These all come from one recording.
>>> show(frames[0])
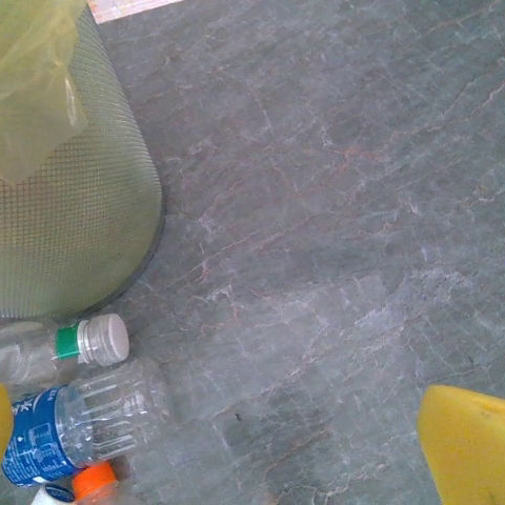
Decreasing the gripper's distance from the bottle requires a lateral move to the left.
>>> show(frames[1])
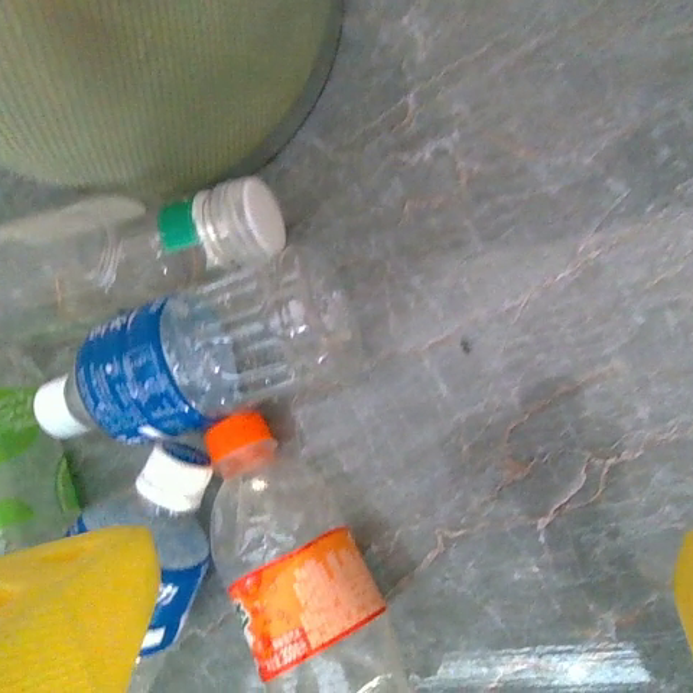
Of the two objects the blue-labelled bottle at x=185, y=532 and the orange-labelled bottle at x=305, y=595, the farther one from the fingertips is the blue-labelled bottle.
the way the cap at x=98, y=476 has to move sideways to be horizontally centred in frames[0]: right.
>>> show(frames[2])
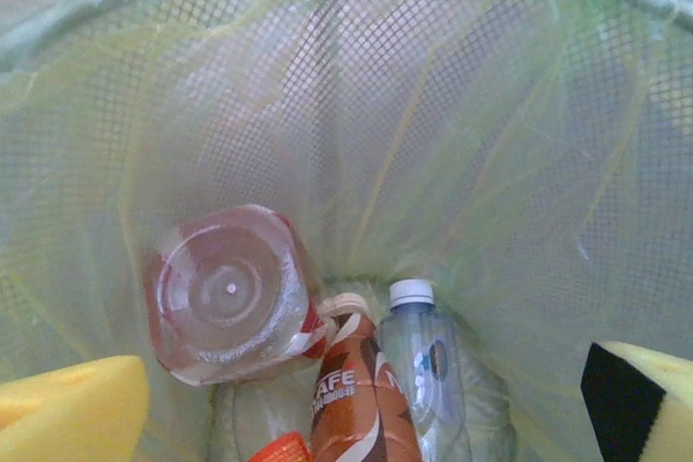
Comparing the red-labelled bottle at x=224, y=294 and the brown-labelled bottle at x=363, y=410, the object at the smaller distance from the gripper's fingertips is the red-labelled bottle.
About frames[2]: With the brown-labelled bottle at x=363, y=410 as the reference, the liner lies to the right in the picture.
